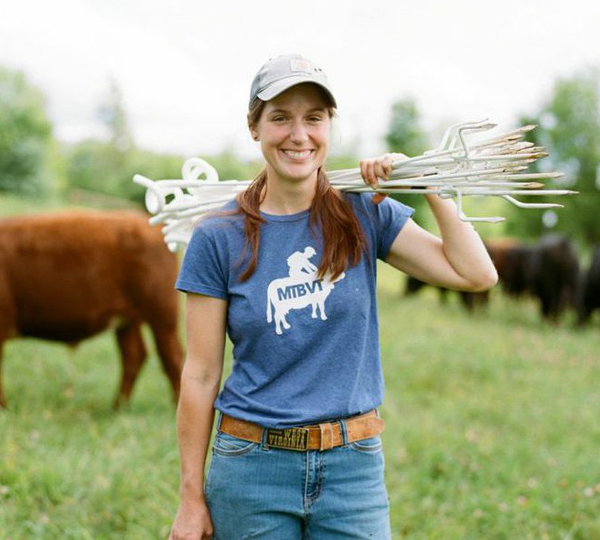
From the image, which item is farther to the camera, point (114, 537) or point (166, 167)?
point (166, 167)

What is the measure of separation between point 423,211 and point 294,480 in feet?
94.0

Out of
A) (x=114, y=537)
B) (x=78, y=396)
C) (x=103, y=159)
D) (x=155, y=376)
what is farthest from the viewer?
(x=103, y=159)

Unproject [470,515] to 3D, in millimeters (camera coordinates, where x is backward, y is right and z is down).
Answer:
(-4157, 992, 1428)

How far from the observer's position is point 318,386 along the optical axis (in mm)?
1973

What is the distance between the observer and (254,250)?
1989 millimetres

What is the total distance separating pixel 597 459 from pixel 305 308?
12.4 feet

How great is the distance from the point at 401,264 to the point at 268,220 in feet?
1.54

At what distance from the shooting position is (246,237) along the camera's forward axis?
201 cm

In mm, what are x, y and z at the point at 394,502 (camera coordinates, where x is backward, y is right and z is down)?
(-4249, 563, 1385)

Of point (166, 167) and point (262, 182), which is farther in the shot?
point (166, 167)

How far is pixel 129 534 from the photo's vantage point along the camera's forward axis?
137 inches

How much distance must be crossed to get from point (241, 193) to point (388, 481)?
9.73ft

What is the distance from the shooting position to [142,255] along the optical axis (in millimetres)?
6154

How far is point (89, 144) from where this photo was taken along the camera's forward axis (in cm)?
7273

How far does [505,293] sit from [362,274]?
1694cm

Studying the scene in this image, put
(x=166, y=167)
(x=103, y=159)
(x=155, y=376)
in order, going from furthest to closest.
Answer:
1. (x=103, y=159)
2. (x=166, y=167)
3. (x=155, y=376)

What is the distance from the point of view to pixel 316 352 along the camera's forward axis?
1991mm

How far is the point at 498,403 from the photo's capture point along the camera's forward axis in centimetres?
657

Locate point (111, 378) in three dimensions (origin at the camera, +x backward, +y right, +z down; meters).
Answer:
(-7.09, -1.88, 1.08)

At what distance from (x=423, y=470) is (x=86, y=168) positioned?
223ft

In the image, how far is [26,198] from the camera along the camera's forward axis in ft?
115

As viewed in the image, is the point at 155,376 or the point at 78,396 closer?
the point at 78,396
